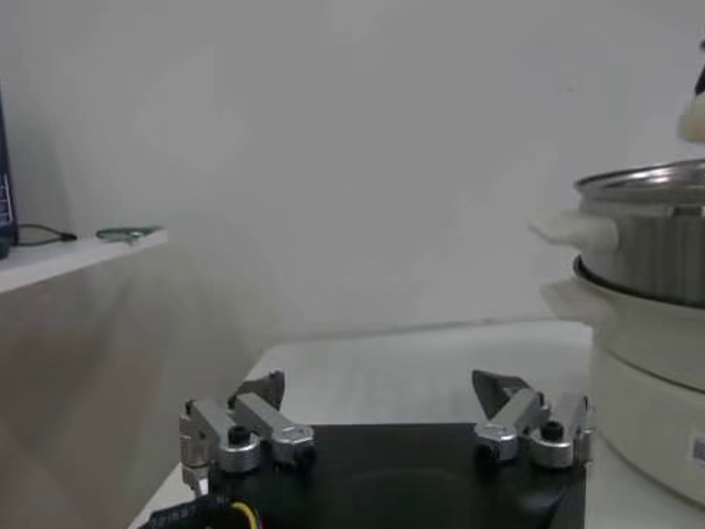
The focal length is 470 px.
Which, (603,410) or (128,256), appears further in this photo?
(128,256)

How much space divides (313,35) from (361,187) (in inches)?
8.97

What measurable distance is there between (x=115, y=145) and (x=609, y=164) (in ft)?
2.467

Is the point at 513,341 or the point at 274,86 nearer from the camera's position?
the point at 513,341

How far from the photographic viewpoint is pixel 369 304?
748 millimetres

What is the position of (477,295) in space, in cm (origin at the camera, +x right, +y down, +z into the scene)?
(19.1, 4.7, 72.0)

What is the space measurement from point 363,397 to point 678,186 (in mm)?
378

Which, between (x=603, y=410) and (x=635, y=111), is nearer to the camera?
(x=603, y=410)

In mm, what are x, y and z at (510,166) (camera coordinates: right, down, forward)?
(227, -141, 676)

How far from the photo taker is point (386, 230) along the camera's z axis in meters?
0.722

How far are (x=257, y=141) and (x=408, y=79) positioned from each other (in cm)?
24.3

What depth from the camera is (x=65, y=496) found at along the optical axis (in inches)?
35.94

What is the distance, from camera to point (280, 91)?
2.314ft

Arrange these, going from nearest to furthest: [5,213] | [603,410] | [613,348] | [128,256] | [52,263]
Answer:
[613,348], [603,410], [52,263], [5,213], [128,256]

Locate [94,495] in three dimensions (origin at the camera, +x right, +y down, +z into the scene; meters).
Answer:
(-0.499, 0.444, 0.902)

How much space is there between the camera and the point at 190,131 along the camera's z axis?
73.9 centimetres

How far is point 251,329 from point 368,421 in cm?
35.5

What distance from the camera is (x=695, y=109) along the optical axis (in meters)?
0.362

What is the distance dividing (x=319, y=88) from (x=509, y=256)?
37.5cm

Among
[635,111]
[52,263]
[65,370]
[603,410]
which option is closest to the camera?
[603,410]

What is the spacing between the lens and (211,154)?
2.429 ft

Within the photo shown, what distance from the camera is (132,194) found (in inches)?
30.46

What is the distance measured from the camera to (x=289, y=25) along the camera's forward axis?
2.246 feet
